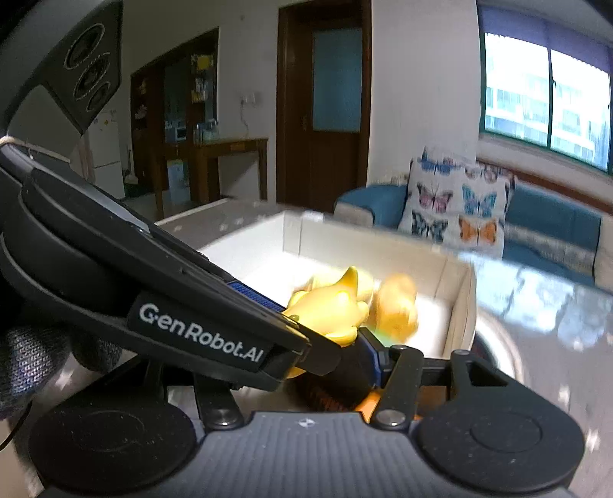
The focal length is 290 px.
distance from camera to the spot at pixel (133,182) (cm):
381
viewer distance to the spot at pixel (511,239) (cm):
140
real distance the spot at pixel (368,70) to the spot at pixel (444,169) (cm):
96
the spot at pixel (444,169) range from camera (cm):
139
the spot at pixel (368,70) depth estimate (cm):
165
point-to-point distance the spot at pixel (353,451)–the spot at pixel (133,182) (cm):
488
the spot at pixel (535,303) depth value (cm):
33
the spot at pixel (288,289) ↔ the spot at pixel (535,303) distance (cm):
38
